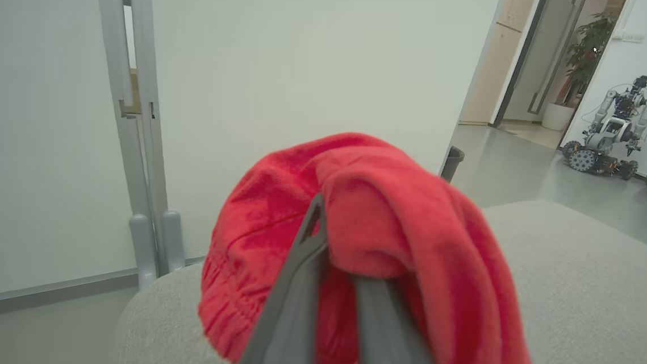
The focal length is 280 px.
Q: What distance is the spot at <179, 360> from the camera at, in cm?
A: around 28.2cm
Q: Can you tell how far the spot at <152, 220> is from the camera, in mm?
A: around 673mm
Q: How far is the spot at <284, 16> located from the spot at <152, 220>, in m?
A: around 0.566m
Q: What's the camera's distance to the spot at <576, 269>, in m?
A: around 0.503m
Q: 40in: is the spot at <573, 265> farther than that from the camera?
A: no
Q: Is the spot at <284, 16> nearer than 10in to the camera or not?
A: no
